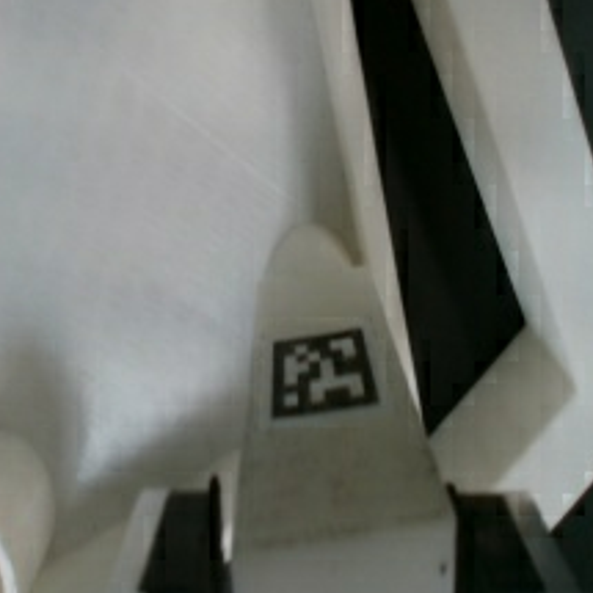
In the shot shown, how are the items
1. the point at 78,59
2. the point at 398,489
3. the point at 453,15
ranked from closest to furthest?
1. the point at 398,489
2. the point at 453,15
3. the point at 78,59

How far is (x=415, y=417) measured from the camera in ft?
0.24

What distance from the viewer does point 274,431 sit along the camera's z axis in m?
0.07

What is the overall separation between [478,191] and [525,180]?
0.089 ft

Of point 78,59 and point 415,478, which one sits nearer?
point 415,478

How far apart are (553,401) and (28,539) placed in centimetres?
16.6

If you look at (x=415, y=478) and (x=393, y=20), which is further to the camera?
(x=393, y=20)

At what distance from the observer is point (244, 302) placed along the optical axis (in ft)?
0.48

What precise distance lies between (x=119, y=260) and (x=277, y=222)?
52 millimetres

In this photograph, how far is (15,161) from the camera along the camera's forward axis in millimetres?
135

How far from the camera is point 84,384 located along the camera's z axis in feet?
0.49

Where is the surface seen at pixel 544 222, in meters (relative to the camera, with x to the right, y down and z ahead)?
(0.069, -0.012, 0.120)

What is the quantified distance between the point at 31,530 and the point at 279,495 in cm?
11.5

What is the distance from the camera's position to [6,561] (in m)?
0.13

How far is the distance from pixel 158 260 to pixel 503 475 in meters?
0.12

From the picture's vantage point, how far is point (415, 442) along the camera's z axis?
0.07 meters

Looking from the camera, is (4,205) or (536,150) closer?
(536,150)

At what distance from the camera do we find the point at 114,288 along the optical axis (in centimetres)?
14.5

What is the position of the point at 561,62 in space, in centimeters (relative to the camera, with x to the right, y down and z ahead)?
(6.9, -3.4, 11.2)

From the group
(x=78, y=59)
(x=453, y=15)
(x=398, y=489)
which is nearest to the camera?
(x=398, y=489)

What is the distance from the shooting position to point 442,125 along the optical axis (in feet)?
0.46

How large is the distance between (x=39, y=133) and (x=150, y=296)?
0.04 metres

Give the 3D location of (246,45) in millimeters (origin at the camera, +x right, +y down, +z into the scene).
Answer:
(-15, -43, 132)
